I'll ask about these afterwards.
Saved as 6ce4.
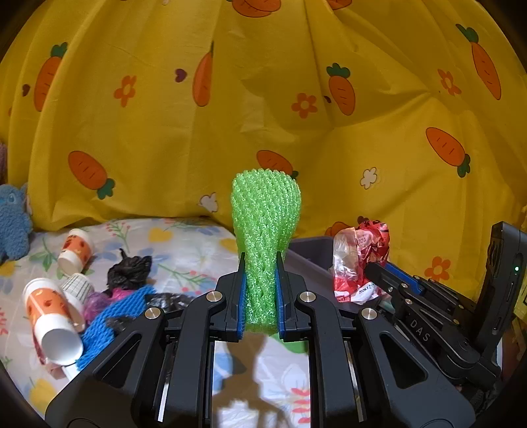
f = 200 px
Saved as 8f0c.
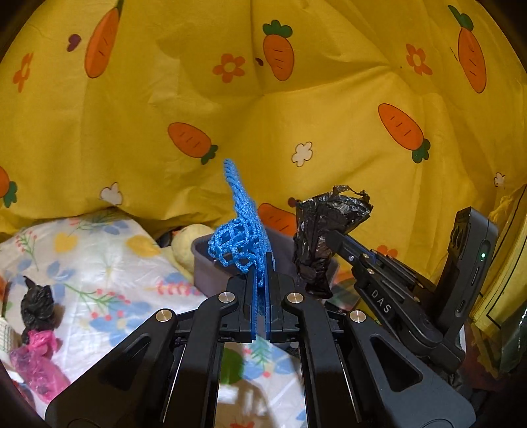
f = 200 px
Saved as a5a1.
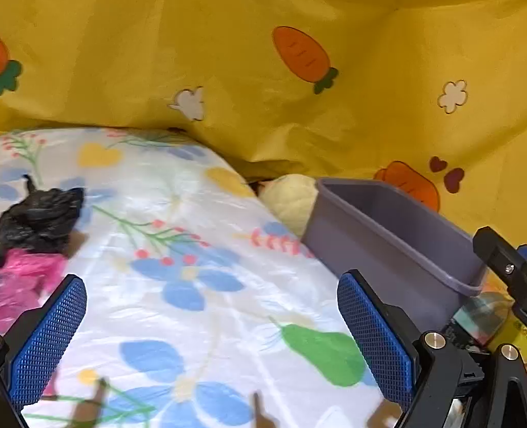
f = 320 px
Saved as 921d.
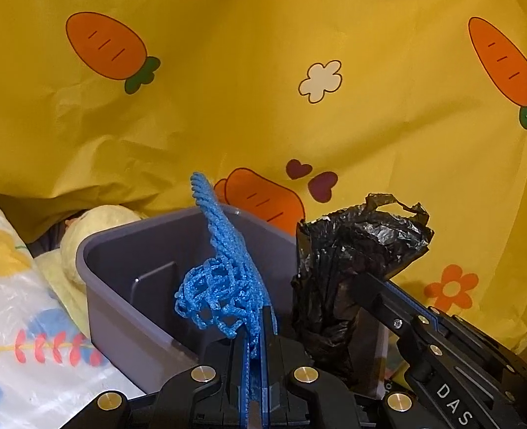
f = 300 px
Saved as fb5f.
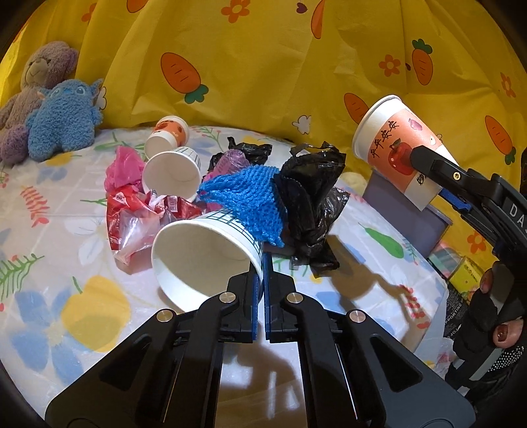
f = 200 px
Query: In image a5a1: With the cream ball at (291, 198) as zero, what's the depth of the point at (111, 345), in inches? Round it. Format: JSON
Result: {"result_in": -12}
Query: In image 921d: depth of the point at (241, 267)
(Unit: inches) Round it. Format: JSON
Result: {"result_in": 5}
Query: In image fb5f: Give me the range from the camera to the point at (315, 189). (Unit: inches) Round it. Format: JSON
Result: {"result_in": 6}
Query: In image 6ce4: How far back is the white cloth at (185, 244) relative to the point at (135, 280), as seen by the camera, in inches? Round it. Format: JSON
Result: {"result_in": 7}
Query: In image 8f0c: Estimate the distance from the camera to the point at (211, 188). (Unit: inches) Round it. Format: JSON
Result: {"result_in": 24}
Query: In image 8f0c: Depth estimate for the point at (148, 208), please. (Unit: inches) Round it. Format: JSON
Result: {"result_in": 18}
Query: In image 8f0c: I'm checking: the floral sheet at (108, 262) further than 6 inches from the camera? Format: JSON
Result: {"result": true}
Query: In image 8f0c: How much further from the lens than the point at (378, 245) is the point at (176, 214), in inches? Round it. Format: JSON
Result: {"result_in": 4}
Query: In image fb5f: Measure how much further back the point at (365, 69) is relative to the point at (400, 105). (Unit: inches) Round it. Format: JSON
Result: {"result_in": 14}
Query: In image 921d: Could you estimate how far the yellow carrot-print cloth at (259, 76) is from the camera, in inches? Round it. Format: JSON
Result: {"result_in": 17}
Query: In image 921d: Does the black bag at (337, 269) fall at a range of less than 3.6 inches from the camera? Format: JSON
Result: {"result": false}
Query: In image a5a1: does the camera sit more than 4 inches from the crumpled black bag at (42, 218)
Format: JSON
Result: {"result": true}
